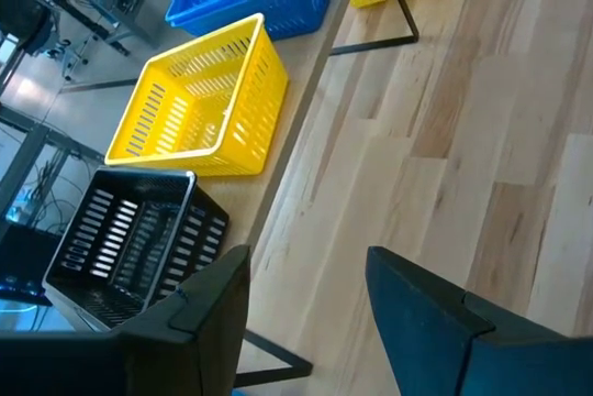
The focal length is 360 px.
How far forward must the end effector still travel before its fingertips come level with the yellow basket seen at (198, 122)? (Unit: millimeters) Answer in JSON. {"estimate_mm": 283}
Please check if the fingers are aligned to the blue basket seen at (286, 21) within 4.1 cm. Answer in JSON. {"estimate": false}
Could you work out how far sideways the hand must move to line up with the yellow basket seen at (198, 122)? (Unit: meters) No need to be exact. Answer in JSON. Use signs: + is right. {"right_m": -0.10}
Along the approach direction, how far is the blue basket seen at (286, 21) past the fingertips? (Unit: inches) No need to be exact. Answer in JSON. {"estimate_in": 9}
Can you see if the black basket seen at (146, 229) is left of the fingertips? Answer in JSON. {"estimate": true}
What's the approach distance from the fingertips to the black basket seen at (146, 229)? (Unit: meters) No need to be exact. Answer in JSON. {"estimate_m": 0.22}
